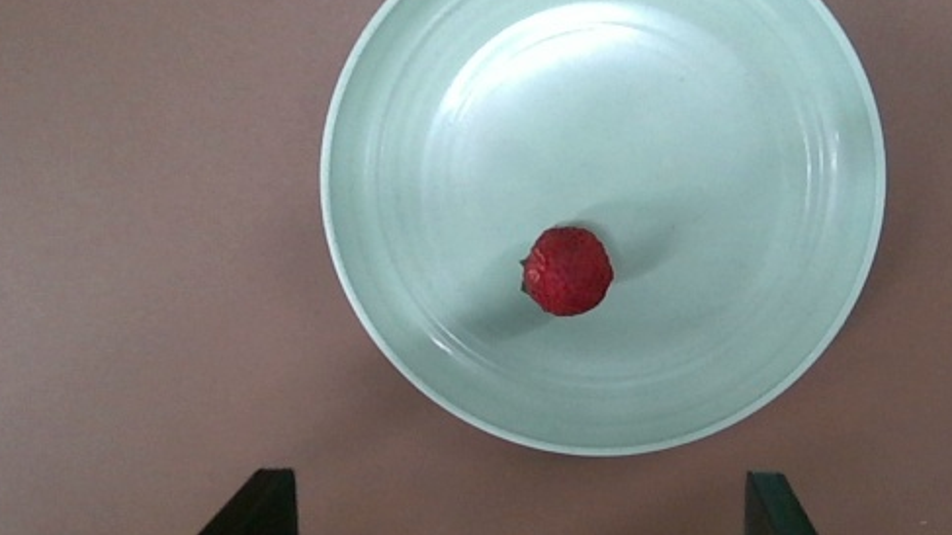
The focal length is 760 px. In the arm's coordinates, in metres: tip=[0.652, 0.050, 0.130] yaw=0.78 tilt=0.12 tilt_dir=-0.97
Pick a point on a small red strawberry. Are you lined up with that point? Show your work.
Small red strawberry: pixel (567, 272)
Where the gripper would land: (548, 316)
Gap right in the picture ≈ 0.007 m
Gap up in the picture ≈ 0.016 m
Picture right, in the arm's axes = (cos(yaw), sin(yaw)) = (cos(0.78), sin(0.78)) = (0.711, 0.703)
Picture up, in the arm's axes = (-sin(yaw), cos(yaw)) = (-0.703, 0.711)
Move = gap right × picture right + gap up × picture up = 0.007 × (0.711, 0.703) + 0.016 × (-0.703, 0.711) = (-0.006, 0.016) m
Target = tip + move = (0.652, 0.050) + (-0.006, 0.016) = (0.646, 0.066) m
Distance to move = √((-0.006)² + 0.016²) = 0.017 m
Lined up (within 0.02 m)? 0.017 < 0.02, so yes
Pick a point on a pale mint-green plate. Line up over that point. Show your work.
Pale mint-green plate: pixel (614, 67)
Where the gripper would land: (548, 316)
Gap right in the picture ≈ 0.024 m
Gap up in the picture ≈ 0.084 m
Picture right, in the arm's axes = (cos(yaw), sin(yaw)) = (cos(0.78), sin(0.78)) = (0.711, 0.703)
Picture up, in the arm's axes = (-sin(yaw), cos(yaw)) = (-0.703, 0.711)
Move = gap right × picture right + gap up × picture up = 0.024 × (0.711, 0.703) + 0.084 × (-0.703, 0.711) = (-0.042, 0.077) m
Target = tip + move = (0.652, 0.050) + (-0.042, 0.077) = (0.610, 0.127) m
Distance to move = √((-0.042)² + 0.077²) = 0.088 m
Lined up before the move (within 0.02 m)? 0.088 ≥ 0.02, so no
